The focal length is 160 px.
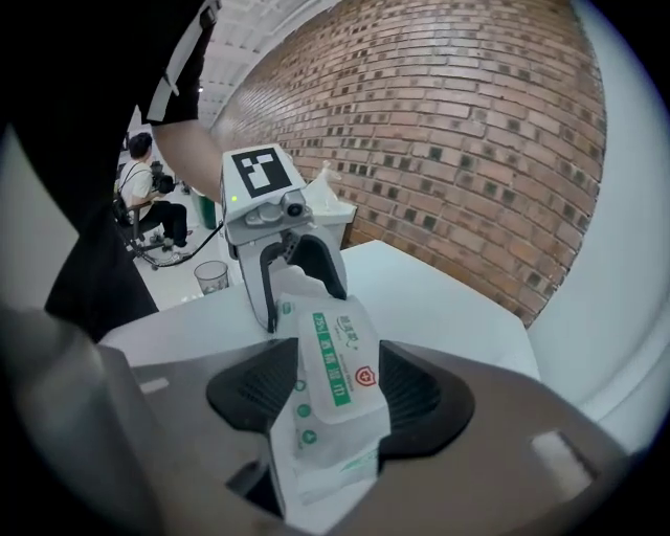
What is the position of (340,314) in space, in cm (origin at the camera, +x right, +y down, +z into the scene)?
(0.2, 5.3, 15.7)

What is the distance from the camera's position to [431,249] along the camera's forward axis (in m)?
0.54

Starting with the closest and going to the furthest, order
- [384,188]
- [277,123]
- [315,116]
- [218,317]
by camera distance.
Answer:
[218,317] → [384,188] → [315,116] → [277,123]

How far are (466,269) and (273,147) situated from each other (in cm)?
62.5

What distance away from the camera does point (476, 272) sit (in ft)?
1.44

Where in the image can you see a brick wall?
(471, 136)

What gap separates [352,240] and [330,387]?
727 mm

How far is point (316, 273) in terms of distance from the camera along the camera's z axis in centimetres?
22.3

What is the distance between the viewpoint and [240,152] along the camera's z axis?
130 millimetres

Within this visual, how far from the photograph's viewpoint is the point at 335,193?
787 millimetres

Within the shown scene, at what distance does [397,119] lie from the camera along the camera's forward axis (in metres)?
0.48

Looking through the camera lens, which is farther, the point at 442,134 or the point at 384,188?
the point at 384,188

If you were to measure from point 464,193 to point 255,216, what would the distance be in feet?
1.93

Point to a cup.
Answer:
(211, 276)

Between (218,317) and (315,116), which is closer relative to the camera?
(218,317)

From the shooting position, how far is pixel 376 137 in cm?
55.9

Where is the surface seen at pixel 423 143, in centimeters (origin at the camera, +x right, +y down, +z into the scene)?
(30.4, -42.8, 45.0)

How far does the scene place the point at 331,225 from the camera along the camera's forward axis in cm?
67.8

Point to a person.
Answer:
(147, 199)

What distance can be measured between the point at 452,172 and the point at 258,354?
647 millimetres
